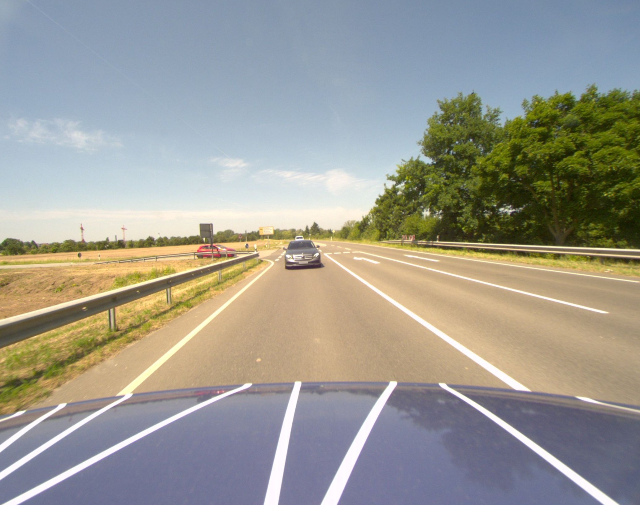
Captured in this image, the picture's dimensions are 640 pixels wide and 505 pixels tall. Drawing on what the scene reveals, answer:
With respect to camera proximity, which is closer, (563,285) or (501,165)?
(563,285)

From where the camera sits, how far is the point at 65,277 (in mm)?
22465

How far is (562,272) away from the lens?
37.6 ft

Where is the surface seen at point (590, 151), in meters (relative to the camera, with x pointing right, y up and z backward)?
(11.50, 4.37, -12.91)

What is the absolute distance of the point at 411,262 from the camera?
52.6 feet

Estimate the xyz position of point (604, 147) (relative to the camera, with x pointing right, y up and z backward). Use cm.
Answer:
(1180, 441, -1262)

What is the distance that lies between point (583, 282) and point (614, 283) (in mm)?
701

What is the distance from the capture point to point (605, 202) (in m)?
13.0

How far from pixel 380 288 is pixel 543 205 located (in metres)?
12.0

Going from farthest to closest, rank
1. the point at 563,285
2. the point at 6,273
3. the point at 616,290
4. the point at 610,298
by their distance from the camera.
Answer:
the point at 6,273 → the point at 563,285 → the point at 616,290 → the point at 610,298

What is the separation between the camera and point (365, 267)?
48.0ft

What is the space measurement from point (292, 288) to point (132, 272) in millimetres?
20072

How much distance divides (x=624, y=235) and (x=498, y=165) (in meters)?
5.91

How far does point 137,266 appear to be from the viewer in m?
25.3

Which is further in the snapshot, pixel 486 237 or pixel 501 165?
pixel 486 237

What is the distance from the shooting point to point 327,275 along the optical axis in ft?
40.8

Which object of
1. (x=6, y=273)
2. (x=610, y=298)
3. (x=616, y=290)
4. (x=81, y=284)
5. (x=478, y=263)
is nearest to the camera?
(x=610, y=298)

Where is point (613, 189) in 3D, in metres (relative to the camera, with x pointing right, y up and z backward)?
(13.30, 2.91, -13.92)

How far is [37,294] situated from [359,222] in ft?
175

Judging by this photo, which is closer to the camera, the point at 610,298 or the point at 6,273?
the point at 610,298

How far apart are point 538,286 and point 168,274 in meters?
20.7

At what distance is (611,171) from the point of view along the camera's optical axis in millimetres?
11980

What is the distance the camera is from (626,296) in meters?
7.45
